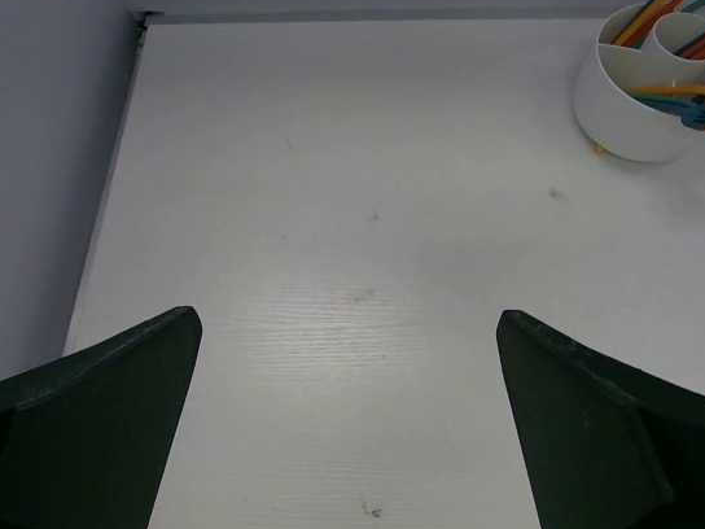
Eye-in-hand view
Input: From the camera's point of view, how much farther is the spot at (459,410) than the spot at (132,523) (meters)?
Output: 0.336
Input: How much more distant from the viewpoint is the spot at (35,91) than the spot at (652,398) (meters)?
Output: 0.417
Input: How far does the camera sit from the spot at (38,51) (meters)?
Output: 0.500
